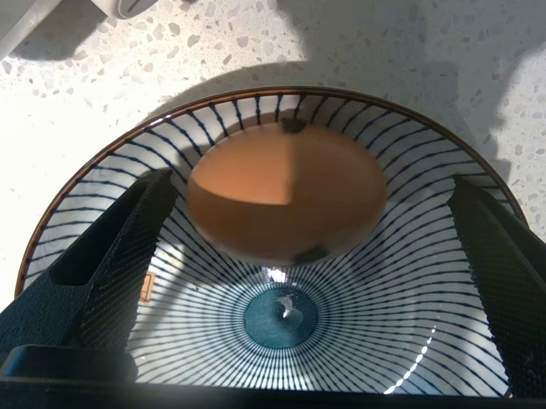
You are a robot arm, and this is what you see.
quick q: point <43, 153> under 0.3 m from the cam?
Answer: yes
need distance point <165, 264> to point <43, 153>
Report lengths in m. Tell me briefly.
Answer: The distance from point <165, 264> to point <43, 153> is 0.061 m.
Depth to point <152, 192>, please. Report lengths in m. Answer in a sentence.
Answer: From where the picture was taken, point <152, 192> is about 0.108 m away.
Which object has the greater depth, point <165, 264> or point <40, 308>? Answer in a sentence.
Answer: Checking point <165, 264> against point <40, 308>, the farther from the camera turns out to be point <165, 264>.
How far back from the lens is point <329, 379>? Report lengths in m. Tell me briefly.
Answer: The depth at point <329, 379> is 0.160 m.
So how far is point <395, 276> from point <329, 379>? Report lengths in m. Answer in a sentence.
Answer: A straight line from point <395, 276> to point <329, 379> would be 0.055 m long.
Please report the distance between the lens and point <525, 188>. Report lengths in m. Tell me briefly.
Answer: The z-distance from the camera to point <525, 188> is 0.149 m.
How far is point <40, 308> to point <152, 192>? Report lengths in m. Answer in a sentence.
Answer: Measured in 3D, the distance from point <40, 308> to point <152, 192> is 0.044 m.
